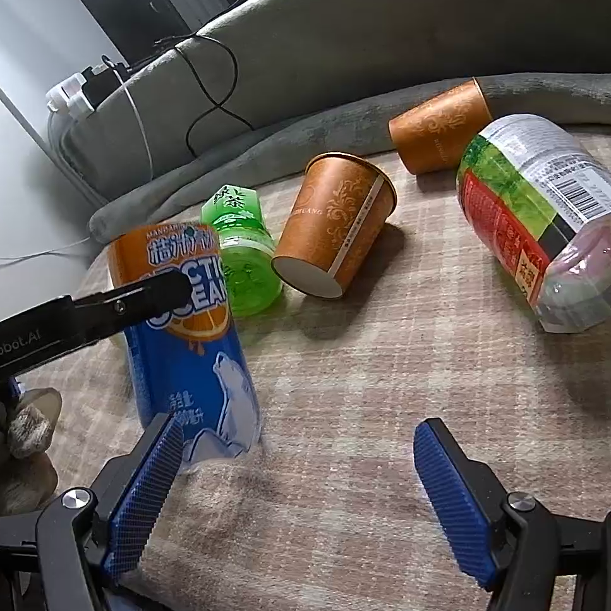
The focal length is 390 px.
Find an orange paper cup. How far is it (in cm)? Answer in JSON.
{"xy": [347, 199], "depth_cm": 23.6}
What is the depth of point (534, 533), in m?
0.06
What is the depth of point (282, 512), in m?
0.18
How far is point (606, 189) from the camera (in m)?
0.11
